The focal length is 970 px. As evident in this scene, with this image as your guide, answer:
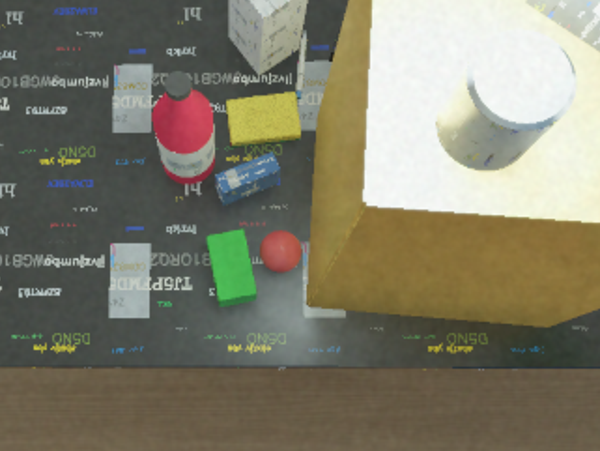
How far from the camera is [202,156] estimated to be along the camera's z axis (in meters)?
1.266

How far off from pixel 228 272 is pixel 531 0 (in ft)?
1.971

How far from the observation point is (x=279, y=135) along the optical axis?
1.370 meters

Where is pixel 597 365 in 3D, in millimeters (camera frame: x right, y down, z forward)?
(388, 185, 1359)

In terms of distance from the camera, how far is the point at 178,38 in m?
1.420

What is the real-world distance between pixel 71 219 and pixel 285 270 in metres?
0.310

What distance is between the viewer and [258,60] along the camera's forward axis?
1.364 m

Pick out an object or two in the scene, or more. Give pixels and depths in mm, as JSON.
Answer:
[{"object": "block", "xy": [232, 268], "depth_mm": 1288}, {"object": "box", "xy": [268, 8], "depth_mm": 1224}]

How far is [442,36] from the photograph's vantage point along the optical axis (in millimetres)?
810

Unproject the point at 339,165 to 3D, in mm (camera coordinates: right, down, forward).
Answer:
(39, -61, 1004)

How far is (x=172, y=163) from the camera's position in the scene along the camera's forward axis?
1.282m

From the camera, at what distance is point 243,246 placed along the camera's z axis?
129.6cm

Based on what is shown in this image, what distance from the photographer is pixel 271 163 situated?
131.2 centimetres
